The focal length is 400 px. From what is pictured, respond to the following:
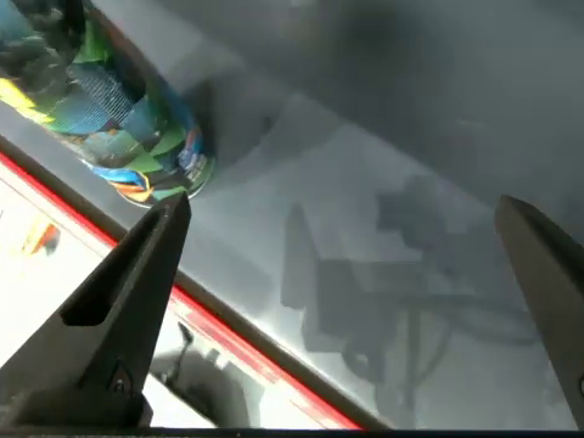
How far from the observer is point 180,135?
0.692 feet

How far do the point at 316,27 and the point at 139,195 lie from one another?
0.181 metres

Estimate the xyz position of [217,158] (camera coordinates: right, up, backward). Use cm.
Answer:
(-5.0, 4.1, -27.4)

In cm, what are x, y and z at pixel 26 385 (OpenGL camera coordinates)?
(-4.4, -2.7, -6.8)

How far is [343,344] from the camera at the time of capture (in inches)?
9.24

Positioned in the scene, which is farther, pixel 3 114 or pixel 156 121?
pixel 3 114

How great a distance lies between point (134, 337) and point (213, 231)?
0.569ft

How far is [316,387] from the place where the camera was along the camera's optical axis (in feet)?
0.759

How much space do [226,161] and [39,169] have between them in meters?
0.129

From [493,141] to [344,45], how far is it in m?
0.128

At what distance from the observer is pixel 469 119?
268mm

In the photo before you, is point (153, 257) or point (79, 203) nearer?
point (153, 257)

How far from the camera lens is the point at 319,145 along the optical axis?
0.271 metres

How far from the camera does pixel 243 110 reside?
283mm

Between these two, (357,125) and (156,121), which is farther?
(357,125)

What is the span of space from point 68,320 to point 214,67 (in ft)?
0.824

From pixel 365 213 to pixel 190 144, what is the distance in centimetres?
11.5

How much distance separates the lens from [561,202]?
0.249m

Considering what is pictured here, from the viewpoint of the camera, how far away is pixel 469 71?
27.8 cm

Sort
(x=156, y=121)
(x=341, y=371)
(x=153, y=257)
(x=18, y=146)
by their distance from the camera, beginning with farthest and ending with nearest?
(x=18, y=146), (x=341, y=371), (x=156, y=121), (x=153, y=257)

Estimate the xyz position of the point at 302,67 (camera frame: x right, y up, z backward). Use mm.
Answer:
(8, 111, -289)

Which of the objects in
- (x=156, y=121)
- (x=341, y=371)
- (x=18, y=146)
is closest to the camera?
(x=156, y=121)

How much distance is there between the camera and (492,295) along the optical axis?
236 mm
